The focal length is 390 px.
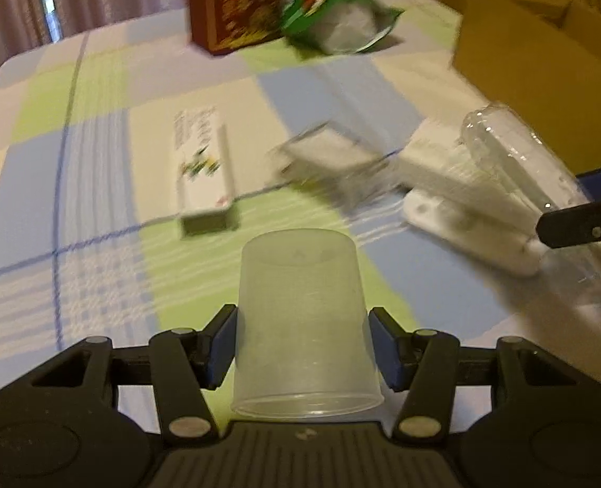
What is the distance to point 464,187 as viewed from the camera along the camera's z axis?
25.3 cm

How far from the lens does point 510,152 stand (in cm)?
18.5

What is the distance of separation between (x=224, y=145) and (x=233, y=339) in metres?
0.231

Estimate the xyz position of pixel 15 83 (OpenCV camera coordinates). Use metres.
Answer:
(-0.386, -0.208, 0.393)

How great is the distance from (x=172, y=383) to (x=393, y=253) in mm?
206

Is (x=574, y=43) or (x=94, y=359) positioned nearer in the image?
(x=94, y=359)

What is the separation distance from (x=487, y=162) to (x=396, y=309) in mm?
103

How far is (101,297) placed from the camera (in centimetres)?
23.0

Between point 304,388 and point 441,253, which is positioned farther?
point 441,253

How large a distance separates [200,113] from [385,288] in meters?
0.206

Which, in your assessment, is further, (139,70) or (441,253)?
(139,70)

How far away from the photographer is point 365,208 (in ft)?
0.933

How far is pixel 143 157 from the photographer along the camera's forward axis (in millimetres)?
311

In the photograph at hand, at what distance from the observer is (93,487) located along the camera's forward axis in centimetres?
4.4

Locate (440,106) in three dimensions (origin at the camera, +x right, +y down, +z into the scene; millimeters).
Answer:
(147, -143, 375)

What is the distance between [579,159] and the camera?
0.287m

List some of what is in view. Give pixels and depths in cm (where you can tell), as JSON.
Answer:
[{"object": "long medicine box", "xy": [202, 168], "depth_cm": 27.0}, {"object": "bagged remote", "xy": [526, 168], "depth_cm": 18.0}, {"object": "green bag", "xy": [336, 18], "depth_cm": 40.2}, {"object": "translucent plastic cup", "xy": [304, 321], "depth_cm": 12.7}, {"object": "clear packet", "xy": [331, 157]}]

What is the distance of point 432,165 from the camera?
258 millimetres
